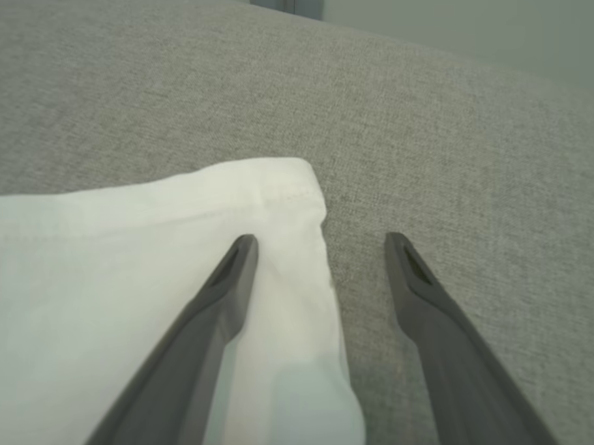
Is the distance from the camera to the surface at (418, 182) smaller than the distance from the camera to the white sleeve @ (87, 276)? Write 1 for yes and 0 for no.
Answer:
0
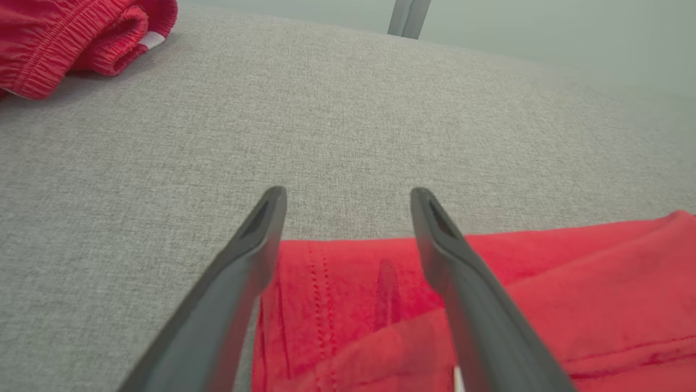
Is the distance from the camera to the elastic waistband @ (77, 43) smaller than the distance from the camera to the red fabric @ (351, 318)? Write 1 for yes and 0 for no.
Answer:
0
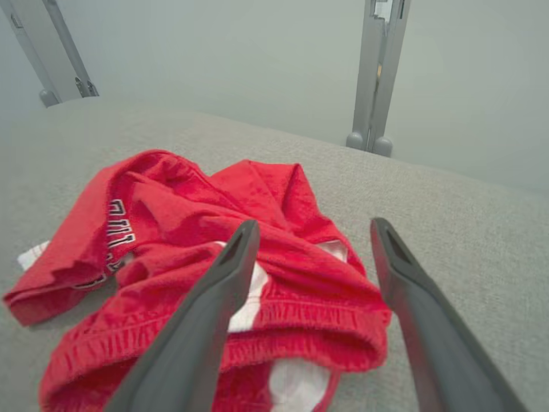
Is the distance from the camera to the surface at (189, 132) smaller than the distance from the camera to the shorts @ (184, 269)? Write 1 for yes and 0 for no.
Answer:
0
